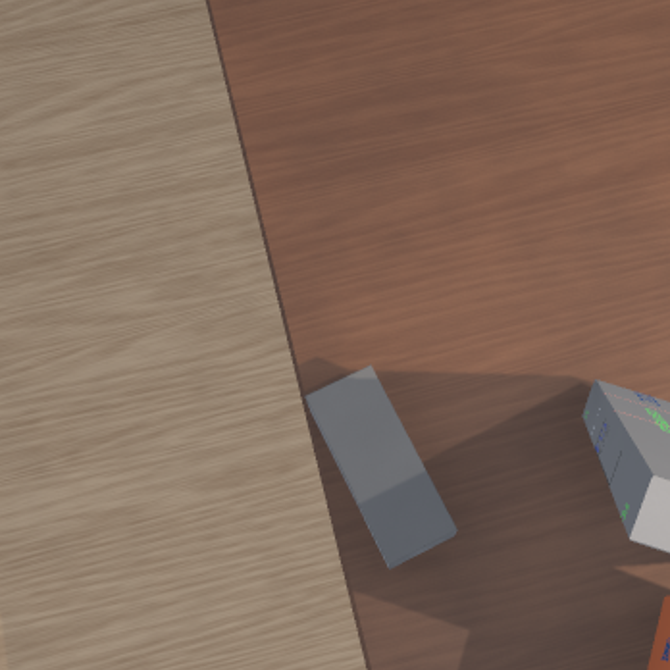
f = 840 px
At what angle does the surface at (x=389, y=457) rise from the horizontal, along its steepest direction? 0°
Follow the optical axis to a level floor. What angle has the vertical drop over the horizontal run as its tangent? 69°
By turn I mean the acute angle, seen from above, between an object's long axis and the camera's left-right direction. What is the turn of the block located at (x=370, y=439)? 65°
